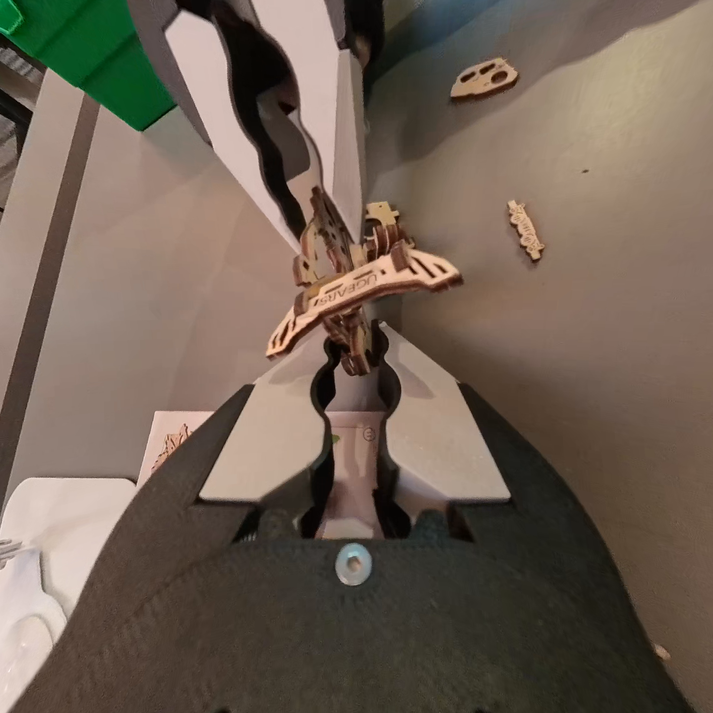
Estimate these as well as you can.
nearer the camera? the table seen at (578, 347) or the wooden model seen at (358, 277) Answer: I'd say the wooden model.
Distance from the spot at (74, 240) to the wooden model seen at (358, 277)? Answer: Roughly 383 millimetres.
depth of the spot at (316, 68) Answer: Roughly 106 millimetres from the viewpoint.
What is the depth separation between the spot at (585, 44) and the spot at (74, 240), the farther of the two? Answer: Close to 164 millimetres.
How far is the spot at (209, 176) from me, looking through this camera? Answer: Roughly 245 millimetres from the viewpoint.
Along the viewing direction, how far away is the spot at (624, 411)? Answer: Close to 111 millimetres.
